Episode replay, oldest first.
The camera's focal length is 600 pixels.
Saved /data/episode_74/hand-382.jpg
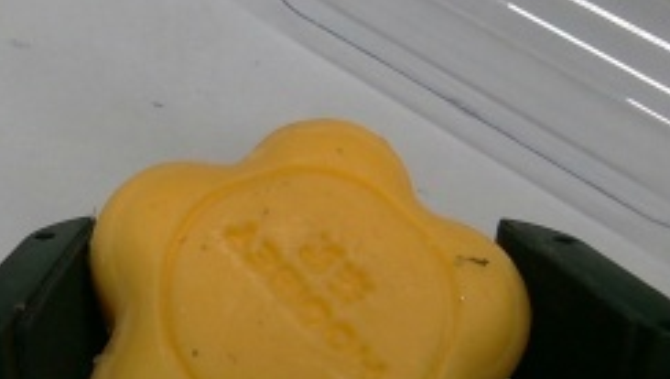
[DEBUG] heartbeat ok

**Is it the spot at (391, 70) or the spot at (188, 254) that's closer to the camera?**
The spot at (188, 254).

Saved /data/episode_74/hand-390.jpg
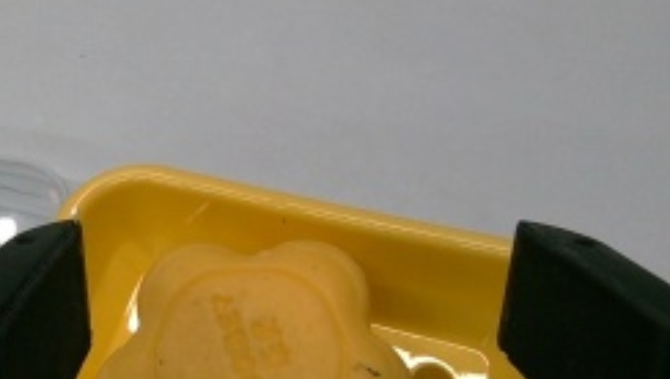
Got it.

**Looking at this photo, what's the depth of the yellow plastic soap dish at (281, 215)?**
Approximately 145 mm.

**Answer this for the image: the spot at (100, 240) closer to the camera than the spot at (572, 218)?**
Yes.

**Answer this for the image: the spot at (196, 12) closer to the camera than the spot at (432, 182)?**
No.

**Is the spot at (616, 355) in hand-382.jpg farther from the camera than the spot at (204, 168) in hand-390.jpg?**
No.

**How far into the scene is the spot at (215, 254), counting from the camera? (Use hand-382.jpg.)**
Approximately 78 mm.

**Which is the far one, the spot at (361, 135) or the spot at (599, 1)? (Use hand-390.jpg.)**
The spot at (599, 1).

